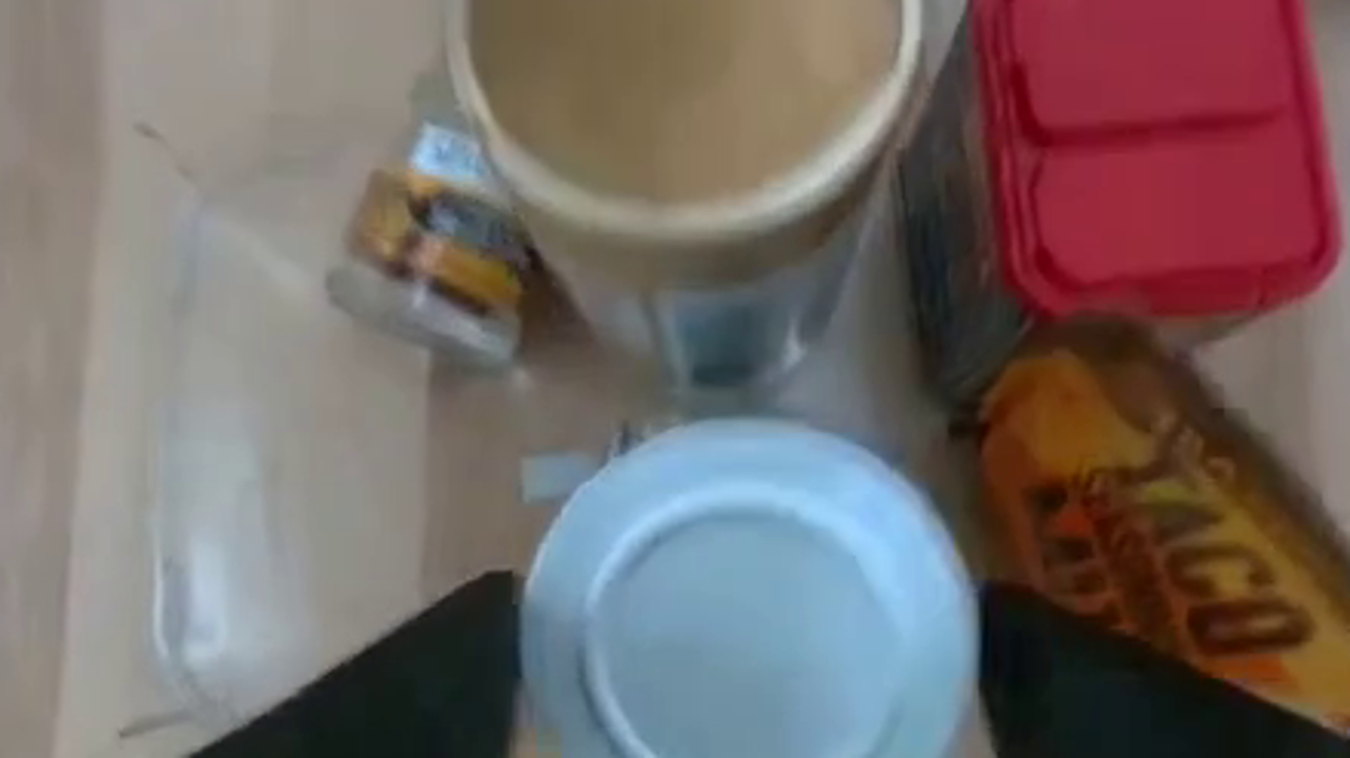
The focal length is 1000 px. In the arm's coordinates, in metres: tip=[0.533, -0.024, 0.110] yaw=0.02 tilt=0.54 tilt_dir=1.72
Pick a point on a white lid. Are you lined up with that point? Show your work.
White lid: at (753, 642)
Going straight down, the gripper lands at: (758, 620)
Error right in the image ≈ -0.001 m
Error up in the image ≈ -0.002 m
Image right, in the arm's axes = (cos(yaw), sin(yaw)) = (cos(0.02), sin(0.02)) = (1.000, 0.020)
Image up, in the arm's axes = (-sin(yaw), cos(yaw)) = (-0.020, 1.000)
Move = error right × image right + error up × image up = -0.001 × (1.000, 0.020) + (-0.002) × (-0.020, 1.000) = (-0.001, -0.002) m
Goal = tip + move = (0.533, -0.024) + (-0.001, -0.002) = (0.532, -0.026) m
Distance to move = √((-0.001)² + (-0.002)²) = 0.002 m
Lined up (within 0.02 m)? 0.002 < 0.02, so yes
